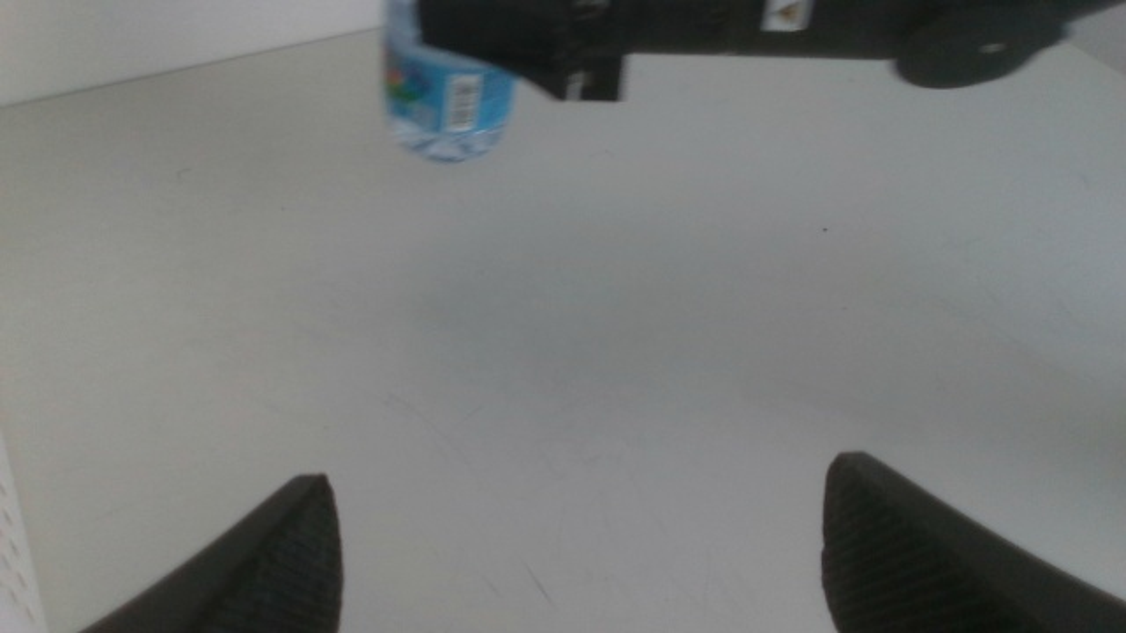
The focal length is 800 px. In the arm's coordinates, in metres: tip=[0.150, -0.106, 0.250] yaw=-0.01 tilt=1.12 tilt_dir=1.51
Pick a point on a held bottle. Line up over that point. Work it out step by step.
Held bottle: pixel (444, 88)
Where the gripper would land: below the image
Offset right in the image ≈ -0.045 m
Offset up in the image ≈ 0.255 m
Image right, in the arm's axes = (cos(yaw), sin(yaw)) = (cos(-0.01), sin(-0.01)) = (1.000, -0.010)
Image up, in the arm's axes = (-sin(yaw), cos(yaw)) = (0.010, 1.000)
Move = offset right × image right + offset up × image up = -0.045 × (1.000, -0.010) + 0.255 × (0.010, 1.000) = (-0.042, 0.255) m
Goal = tip + move = (0.150, -0.106) + (-0.042, 0.255) = (0.108, 0.149) m
Length of the move = √((-0.042)² + 0.255²) = 0.258 m
Lined up to begin with (within 0.02 m)? 0.258 ≥ 0.02, so no
